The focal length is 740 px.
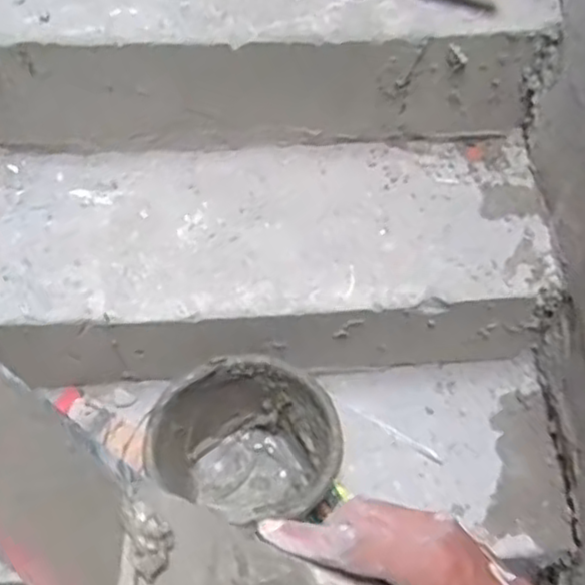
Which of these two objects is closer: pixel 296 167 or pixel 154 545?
pixel 154 545

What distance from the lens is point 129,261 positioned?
3.363ft

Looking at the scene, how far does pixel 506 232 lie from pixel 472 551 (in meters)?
0.744

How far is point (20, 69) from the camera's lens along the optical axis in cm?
99.8

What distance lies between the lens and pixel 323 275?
100.3cm

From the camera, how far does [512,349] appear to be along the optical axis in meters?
1.124

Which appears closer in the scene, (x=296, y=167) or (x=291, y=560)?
(x=291, y=560)

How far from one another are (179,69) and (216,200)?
19.2 centimetres

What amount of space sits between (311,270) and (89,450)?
1.214ft

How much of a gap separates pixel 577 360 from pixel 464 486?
244mm

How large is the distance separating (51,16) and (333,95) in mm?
398

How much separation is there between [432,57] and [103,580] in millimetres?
853

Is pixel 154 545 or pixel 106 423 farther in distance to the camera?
pixel 106 423

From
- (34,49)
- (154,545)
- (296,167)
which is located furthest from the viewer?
(296,167)

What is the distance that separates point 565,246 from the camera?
38.91 inches

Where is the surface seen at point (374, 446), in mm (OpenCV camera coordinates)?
(119, 225, 1086)

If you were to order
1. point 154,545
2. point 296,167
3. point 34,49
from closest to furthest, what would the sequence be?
point 154,545 → point 34,49 → point 296,167

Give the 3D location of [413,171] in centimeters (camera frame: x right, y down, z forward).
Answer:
(18.0, -18.0, 110.6)

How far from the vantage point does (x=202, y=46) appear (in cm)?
99.6

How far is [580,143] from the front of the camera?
93.2 centimetres

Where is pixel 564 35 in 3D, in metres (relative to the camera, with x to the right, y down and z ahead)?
(0.352, -0.333, 0.968)

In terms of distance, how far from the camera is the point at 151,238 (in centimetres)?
104.5

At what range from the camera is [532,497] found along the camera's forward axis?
1024 mm
